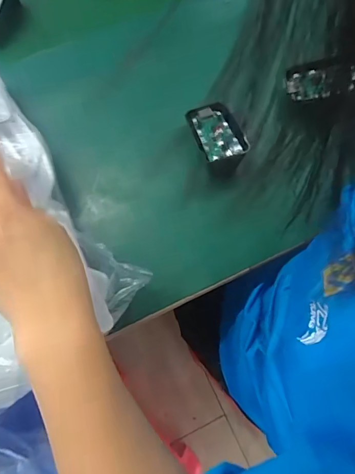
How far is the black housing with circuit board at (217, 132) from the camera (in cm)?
35.5
